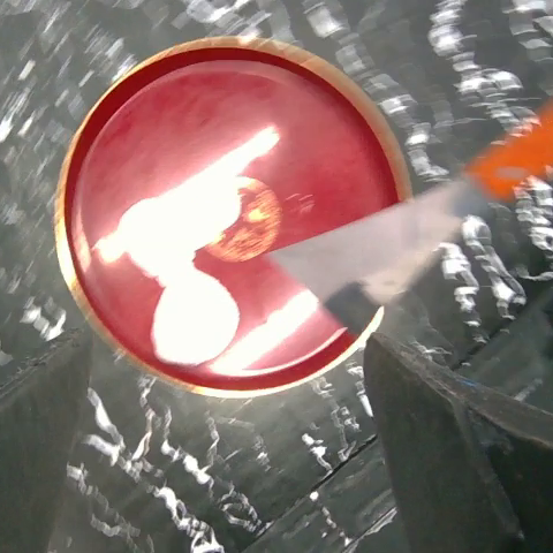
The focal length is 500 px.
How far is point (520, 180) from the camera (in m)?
0.225
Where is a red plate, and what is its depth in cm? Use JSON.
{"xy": [236, 154], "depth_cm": 44.2}
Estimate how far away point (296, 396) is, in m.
0.452
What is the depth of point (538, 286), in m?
0.501
